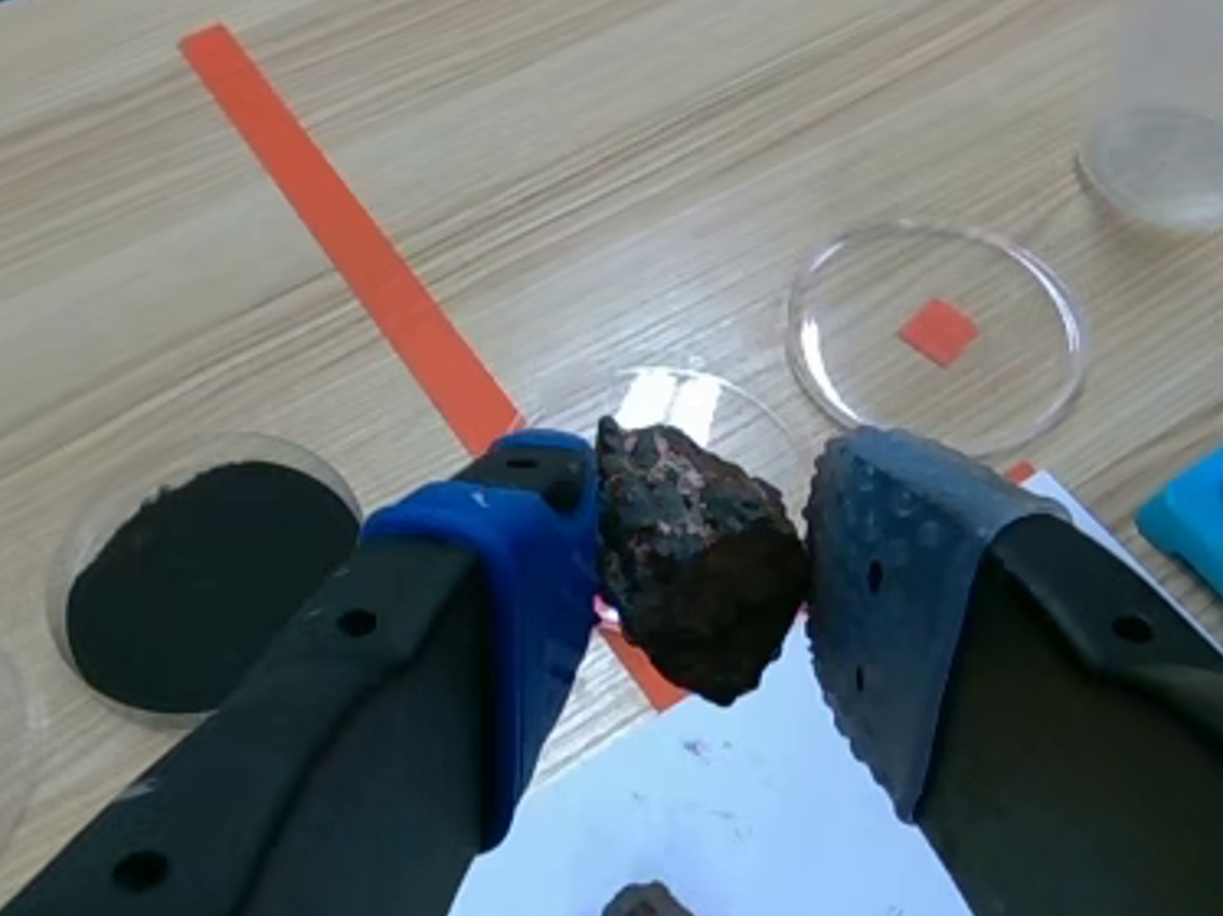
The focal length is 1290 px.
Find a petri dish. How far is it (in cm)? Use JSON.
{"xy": [936, 332], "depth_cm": 40.3}
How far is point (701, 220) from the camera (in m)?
0.43
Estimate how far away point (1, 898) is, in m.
0.31
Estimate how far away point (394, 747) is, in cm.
9.7
